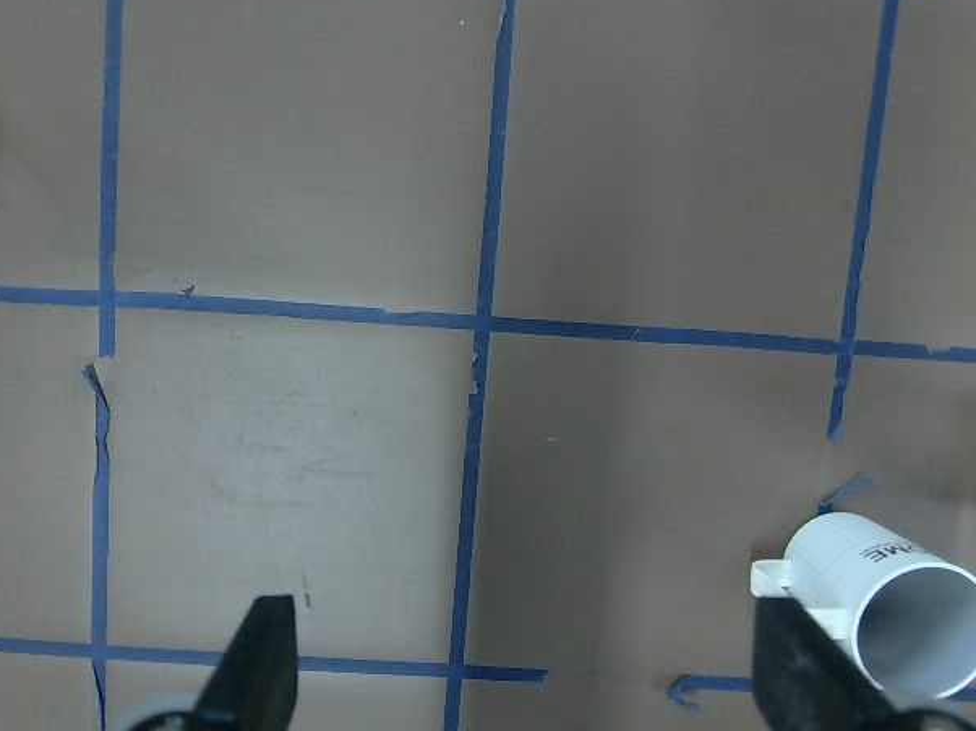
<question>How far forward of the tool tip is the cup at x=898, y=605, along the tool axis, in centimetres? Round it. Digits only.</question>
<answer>31</answer>
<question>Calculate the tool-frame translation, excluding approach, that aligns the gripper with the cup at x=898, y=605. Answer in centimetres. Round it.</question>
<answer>right by 26, down by 14</answer>
